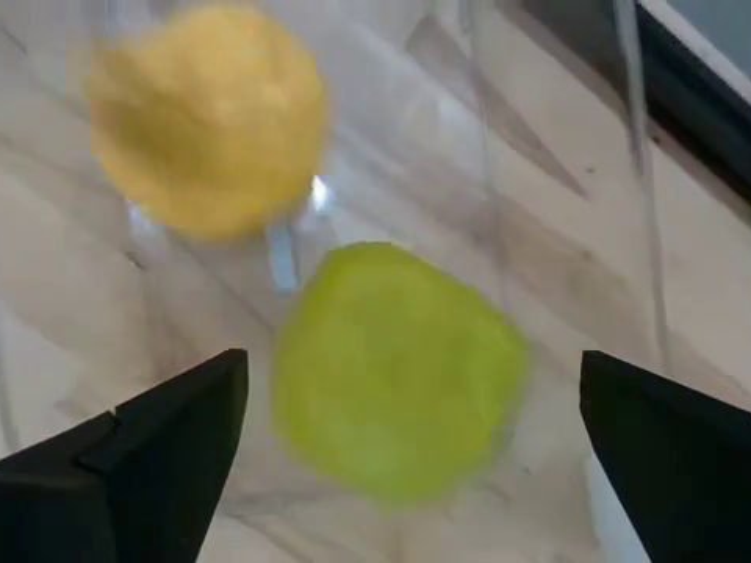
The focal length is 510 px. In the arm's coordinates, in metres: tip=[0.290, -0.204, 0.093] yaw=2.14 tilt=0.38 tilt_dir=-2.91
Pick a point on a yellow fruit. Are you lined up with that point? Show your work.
Yellow fruit: at (204, 88)
Spot straight below the gripper: (360, 326)
Gap right in the image ≈ -0.052 m
Gap up in the image ≈ 0.075 m
Image right, in the arm's axes = (cos(yaw), sin(yaw)) = (cos(2.14), sin(2.14)) = (-0.539, 0.842)
Image up, in the arm's axes = (-sin(yaw), cos(yaw)) = (-0.842, -0.539)
Move = gap right × image right + gap up × image up = -0.052 × (-0.539, 0.842) + 0.075 × (-0.842, -0.539) = (-0.035, -0.084) m
Goal = tip + move = (0.290, -0.204) + (-0.035, -0.084) = (0.255, -0.288) m
Length of the move = √((-0.035)² + (-0.084)²) = 0.091 m
Lined up (within 0.02 m)? 0.091 ≥ 0.02, so no
